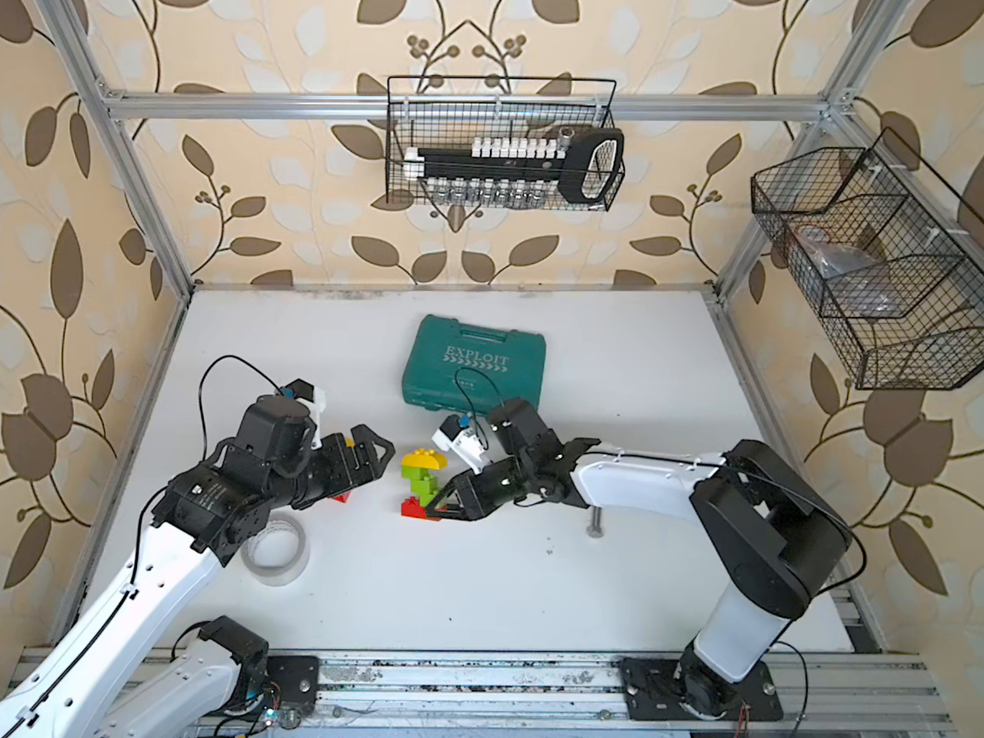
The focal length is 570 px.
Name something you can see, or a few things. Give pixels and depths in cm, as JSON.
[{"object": "black socket set rail", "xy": [584, 164], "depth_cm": 84.6}, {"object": "clear plastic bag", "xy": [858, 281], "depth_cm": 71.2}, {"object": "aluminium base rail", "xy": [364, 692], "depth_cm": 76.6}]
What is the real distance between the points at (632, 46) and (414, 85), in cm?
34.2
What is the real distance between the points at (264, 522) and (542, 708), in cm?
48.1
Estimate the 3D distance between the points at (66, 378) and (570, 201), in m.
0.835
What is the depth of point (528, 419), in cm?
73.6
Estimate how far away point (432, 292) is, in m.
1.240
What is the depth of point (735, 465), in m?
0.529
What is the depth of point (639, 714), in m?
0.736
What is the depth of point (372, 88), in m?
0.922
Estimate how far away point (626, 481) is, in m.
0.595
